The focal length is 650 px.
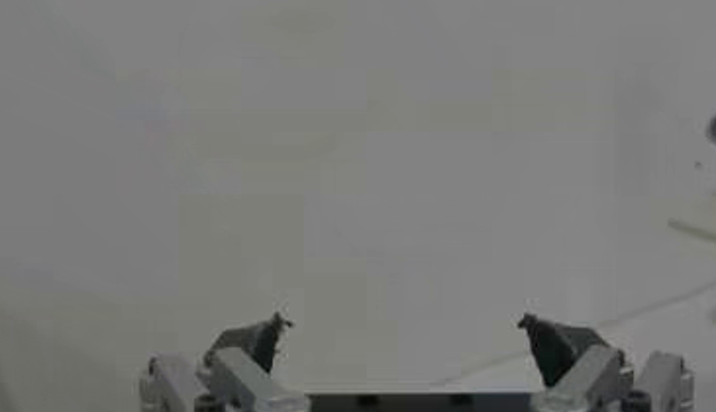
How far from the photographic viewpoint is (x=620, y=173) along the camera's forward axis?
0.65 meters

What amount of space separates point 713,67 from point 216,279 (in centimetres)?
54.5

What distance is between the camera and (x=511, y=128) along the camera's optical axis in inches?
25.19

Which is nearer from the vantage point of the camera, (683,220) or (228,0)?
(683,220)

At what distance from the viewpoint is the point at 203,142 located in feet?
2.07

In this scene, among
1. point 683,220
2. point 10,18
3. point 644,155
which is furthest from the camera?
point 644,155

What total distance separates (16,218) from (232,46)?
0.27m

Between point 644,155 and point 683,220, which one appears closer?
point 683,220

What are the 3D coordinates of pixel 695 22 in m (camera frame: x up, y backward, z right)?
(0.182, -0.624, 0.335)

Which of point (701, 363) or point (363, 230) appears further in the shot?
point (363, 230)

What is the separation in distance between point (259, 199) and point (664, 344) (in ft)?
1.35

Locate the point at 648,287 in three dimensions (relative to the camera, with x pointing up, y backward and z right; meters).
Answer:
(-0.086, -0.680, 0.308)

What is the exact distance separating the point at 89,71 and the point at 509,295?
1.555 ft

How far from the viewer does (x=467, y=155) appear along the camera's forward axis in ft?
2.11

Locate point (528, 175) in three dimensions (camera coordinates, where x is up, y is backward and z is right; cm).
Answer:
(3.1, -65.0, 17.3)

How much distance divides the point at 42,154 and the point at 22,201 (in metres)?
0.05

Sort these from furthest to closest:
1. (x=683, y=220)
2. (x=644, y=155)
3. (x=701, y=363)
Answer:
(x=644, y=155) → (x=701, y=363) → (x=683, y=220)

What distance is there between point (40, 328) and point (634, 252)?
618mm

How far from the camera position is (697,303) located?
658mm

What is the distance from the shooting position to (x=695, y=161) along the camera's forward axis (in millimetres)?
653

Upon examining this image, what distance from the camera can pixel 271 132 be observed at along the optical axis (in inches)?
24.86

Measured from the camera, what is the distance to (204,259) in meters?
0.66

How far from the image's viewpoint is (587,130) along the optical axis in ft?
2.11
